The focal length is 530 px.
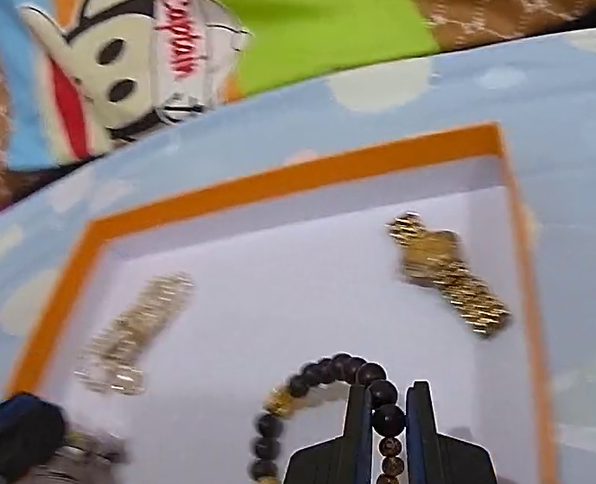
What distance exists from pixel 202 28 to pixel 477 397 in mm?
384

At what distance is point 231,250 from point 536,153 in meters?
0.145

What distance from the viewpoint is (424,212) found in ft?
0.697

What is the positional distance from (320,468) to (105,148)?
43.3cm

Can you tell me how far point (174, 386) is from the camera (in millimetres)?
207

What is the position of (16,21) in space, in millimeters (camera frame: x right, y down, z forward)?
(-281, -213, 438)

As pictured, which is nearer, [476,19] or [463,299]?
[463,299]

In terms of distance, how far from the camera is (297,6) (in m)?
0.403

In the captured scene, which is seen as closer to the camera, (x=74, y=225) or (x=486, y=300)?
(x=486, y=300)

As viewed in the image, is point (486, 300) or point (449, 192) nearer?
point (486, 300)

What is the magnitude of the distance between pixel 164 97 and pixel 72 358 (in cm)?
25.1

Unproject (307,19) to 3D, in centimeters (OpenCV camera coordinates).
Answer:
(0.3, -17.7, 40.2)

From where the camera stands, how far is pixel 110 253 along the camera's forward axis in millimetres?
277

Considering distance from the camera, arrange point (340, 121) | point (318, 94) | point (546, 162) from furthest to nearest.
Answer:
1. point (318, 94)
2. point (340, 121)
3. point (546, 162)

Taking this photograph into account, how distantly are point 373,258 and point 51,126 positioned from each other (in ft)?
1.294

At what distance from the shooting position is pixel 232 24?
421 mm

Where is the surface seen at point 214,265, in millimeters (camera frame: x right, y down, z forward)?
(-39, 11, 249)

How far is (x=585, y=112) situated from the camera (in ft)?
0.721

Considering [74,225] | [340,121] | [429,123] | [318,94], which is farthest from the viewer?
[74,225]

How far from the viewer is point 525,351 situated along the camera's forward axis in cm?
15.3

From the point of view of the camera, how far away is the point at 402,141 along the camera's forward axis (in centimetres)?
20.8

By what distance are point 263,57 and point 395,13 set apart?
4.29 inches

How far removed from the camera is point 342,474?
8.3 cm
